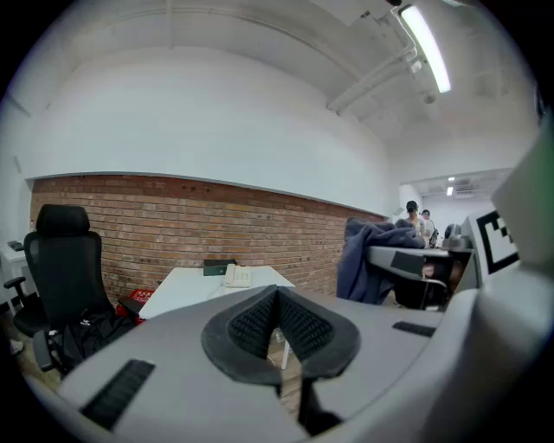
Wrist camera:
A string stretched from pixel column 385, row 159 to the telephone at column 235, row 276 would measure 349 cm.
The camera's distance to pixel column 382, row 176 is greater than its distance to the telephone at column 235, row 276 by 130 cm.
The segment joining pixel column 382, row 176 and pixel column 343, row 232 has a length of 158 cm.
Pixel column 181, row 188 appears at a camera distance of 88 cm.
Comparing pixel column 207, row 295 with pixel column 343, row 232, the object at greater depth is pixel column 343, row 232.
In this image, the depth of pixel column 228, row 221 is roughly 104 cm.
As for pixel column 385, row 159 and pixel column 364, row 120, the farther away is pixel column 385, row 159.
